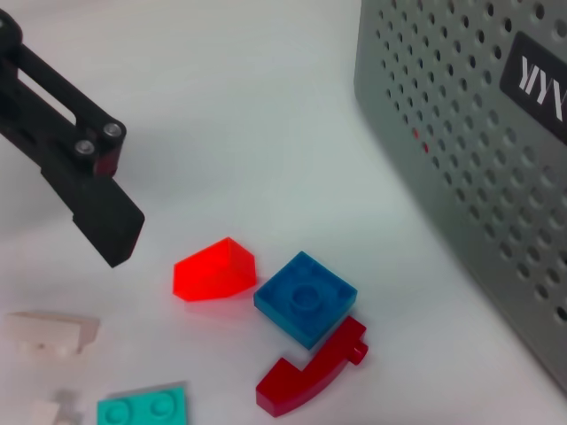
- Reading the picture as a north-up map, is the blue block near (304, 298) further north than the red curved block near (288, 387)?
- yes
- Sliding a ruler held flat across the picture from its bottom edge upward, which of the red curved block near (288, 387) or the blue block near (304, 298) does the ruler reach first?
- the red curved block
